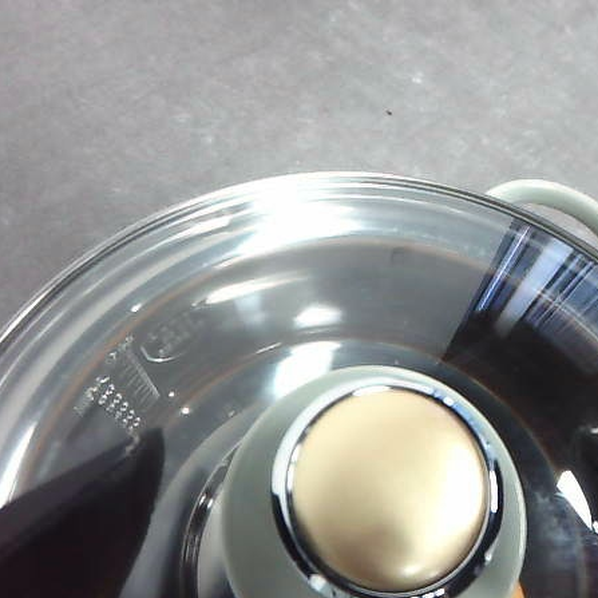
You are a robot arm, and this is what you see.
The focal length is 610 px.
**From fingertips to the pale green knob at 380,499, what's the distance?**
Close to 1.5 cm.

